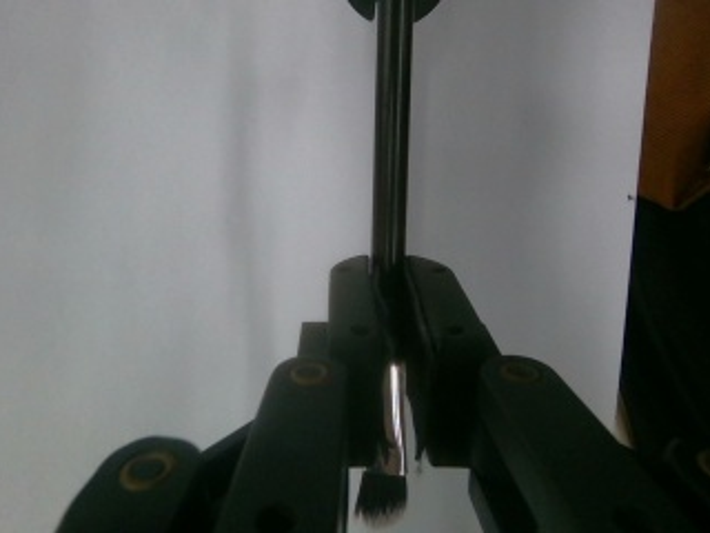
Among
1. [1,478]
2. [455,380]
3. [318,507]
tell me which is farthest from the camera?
[1,478]

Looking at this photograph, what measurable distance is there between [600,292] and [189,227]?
0.144 m

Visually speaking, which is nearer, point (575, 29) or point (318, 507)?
point (318, 507)

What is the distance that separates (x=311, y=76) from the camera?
0.164m

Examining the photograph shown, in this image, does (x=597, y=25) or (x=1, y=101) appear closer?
(x=1, y=101)

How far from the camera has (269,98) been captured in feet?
0.533

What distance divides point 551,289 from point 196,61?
14.5 centimetres

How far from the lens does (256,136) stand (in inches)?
6.36

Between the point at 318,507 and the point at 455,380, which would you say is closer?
the point at 318,507

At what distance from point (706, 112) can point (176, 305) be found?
266mm

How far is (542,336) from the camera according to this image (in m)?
0.170

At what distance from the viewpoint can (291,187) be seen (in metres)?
0.162

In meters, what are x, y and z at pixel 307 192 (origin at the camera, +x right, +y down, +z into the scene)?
(-0.016, -0.025, 0.163)

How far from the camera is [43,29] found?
15.5cm

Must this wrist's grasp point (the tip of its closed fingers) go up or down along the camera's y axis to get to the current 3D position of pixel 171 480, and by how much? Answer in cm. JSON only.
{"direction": "down", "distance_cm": 1.6}

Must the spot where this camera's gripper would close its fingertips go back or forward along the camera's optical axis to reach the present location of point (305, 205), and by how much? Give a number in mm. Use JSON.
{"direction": "forward", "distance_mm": 49}

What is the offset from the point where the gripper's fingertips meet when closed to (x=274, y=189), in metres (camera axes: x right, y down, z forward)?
(-0.034, -0.033, 0.048)

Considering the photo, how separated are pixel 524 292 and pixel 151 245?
5.03 inches

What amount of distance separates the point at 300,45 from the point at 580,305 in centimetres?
13.3

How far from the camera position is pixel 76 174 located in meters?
0.155

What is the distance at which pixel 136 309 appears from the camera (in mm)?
156

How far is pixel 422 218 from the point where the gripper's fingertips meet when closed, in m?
0.060

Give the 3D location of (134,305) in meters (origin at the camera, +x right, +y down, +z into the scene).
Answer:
(-0.073, 0.013, 0.156)

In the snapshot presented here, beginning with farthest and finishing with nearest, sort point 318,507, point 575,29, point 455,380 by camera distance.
point 575,29 > point 455,380 > point 318,507

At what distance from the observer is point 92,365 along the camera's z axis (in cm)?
15.4

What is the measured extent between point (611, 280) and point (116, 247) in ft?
0.560

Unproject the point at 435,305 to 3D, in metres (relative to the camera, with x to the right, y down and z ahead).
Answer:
(0.015, 0.007, 0.088)
